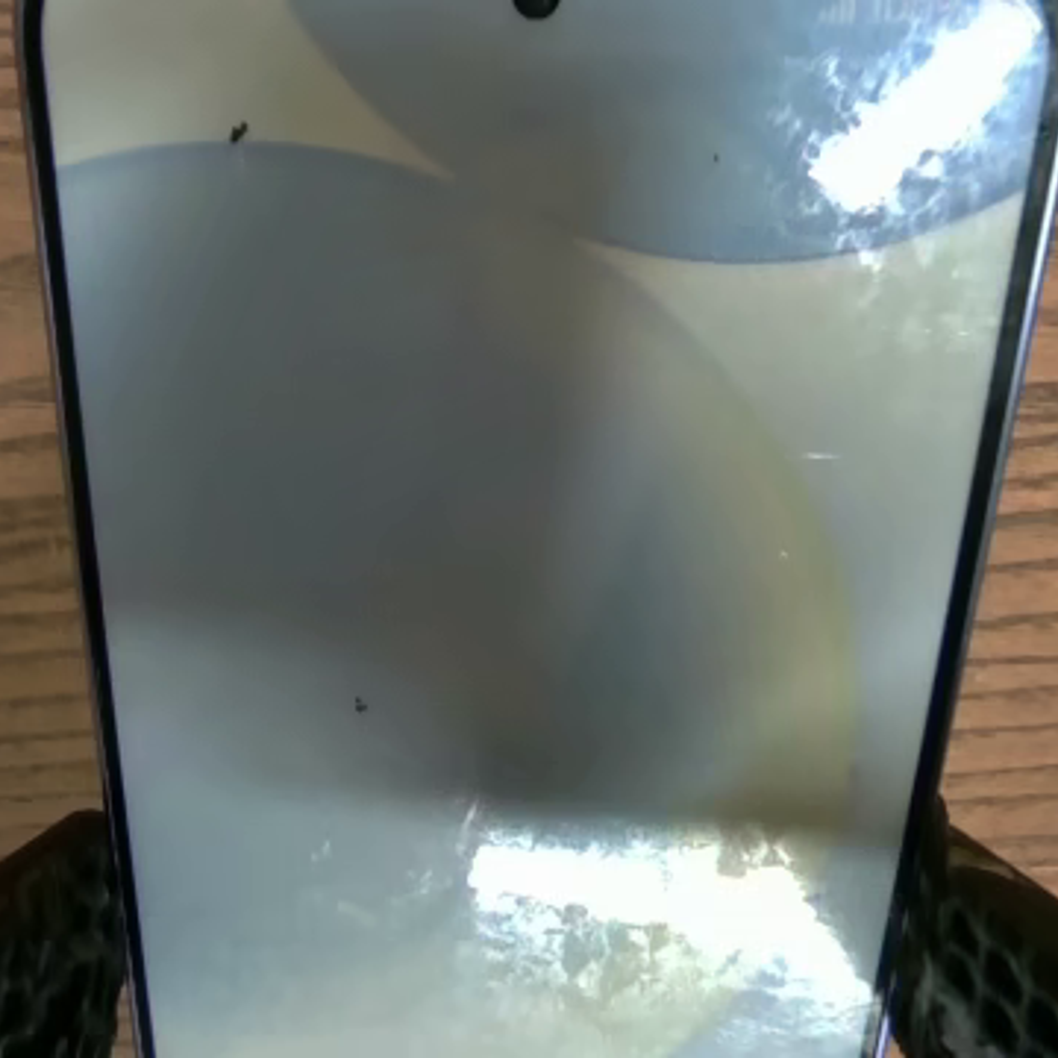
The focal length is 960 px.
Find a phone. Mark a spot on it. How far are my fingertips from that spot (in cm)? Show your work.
Where the fingertips would meet: pixel (519, 868), depth ≈ 9.5 cm
Phone: pixel (542, 277), depth ≈ 7.0 cm
Ahead = object depth - fingertip depth = 7.0 - 9.5 = -2.5 cm
Right of the fingertips ≈ 0.2 cm
Down from the fingertips ≈ -5.2 cm
Straight-line distance = sqrt(ahead^2 + right^2 + down^2) = sqrt((-2.5)^2 + 0.2^2 + (-5.2)^2) = 5.8 cm
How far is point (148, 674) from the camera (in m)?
0.082
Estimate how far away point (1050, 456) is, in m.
0.159
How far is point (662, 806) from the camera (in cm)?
8.3
